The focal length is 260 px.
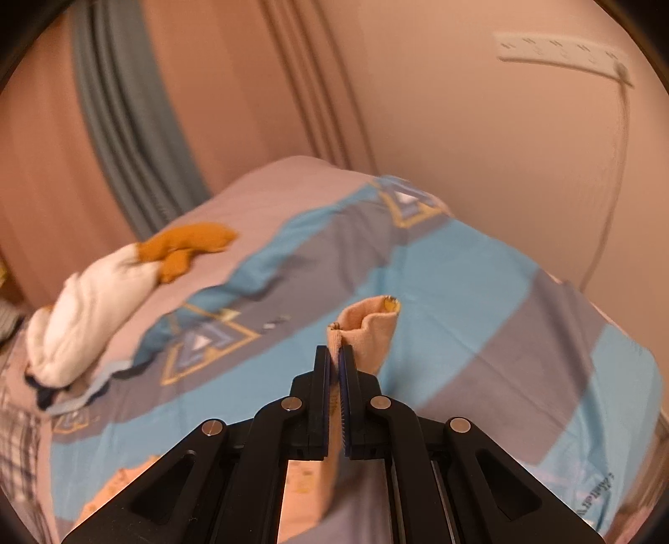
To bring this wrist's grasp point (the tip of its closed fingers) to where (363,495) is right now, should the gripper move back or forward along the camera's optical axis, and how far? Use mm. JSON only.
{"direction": "forward", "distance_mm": 79}

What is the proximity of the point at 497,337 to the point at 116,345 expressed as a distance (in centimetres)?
78.7

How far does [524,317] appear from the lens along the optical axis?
301 mm

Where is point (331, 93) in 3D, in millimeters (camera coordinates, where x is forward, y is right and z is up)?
(1055, -10, 1001)

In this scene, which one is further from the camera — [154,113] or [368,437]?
[154,113]

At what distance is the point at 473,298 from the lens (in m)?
0.361

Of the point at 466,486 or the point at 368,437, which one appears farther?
the point at 368,437

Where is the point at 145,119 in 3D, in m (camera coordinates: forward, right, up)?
(0.728, -0.831, 0.742)

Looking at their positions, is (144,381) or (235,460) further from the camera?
(144,381)

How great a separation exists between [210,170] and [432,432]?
1297mm

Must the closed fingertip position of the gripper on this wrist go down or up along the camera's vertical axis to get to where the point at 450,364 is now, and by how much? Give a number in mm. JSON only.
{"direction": "down", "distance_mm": 62}

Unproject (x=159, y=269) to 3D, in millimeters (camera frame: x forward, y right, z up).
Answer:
(612, -492, 52)

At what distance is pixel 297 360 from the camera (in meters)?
0.389

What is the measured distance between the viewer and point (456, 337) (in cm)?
32.4

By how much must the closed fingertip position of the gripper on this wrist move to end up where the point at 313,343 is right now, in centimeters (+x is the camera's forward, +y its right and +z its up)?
(27.3, -3.3, -5.2)

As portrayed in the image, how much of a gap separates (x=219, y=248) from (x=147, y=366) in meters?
0.369

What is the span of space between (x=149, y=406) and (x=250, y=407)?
260 millimetres

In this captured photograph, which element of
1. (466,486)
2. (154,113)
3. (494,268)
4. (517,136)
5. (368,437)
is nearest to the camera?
(466,486)

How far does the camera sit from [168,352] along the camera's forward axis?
0.478 m

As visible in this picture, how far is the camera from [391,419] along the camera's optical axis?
7.3 centimetres

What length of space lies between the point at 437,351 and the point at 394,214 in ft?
1.036

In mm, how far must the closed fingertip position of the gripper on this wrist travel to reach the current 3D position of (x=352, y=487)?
203

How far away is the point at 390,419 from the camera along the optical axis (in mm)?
73

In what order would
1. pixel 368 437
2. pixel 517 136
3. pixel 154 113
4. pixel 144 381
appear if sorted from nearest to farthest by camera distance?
pixel 368 437, pixel 144 381, pixel 517 136, pixel 154 113

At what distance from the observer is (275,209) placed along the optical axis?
74.5cm

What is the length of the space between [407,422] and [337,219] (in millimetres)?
492

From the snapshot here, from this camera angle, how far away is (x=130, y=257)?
541mm
